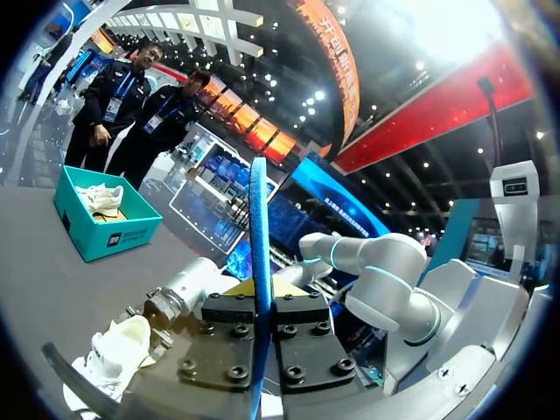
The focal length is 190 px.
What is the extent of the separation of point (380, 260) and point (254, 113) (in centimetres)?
609.2

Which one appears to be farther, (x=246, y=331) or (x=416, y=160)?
(x=416, y=160)

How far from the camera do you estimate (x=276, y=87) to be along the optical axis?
471.9 cm

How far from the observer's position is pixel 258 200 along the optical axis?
0.086 m

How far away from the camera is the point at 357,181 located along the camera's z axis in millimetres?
5704

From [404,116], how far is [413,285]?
3715 millimetres

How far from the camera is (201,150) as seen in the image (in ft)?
17.259

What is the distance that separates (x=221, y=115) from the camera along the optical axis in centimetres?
532.7

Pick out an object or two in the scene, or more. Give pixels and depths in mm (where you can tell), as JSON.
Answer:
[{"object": "insole", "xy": [259, 244], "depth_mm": 85}, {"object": "shoe", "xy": [109, 355]}]

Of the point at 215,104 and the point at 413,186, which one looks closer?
the point at 413,186

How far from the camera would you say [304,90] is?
4.195 meters

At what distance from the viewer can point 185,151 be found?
16.902ft

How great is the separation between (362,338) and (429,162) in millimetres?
4246

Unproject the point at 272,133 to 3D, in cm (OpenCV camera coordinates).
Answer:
(-4.8, -238.3, 546.8)

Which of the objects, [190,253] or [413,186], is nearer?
[190,253]

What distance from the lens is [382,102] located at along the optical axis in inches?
122.64

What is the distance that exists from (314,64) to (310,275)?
15.014 feet

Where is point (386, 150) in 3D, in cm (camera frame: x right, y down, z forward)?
(258.2, -135.0, 355.0)
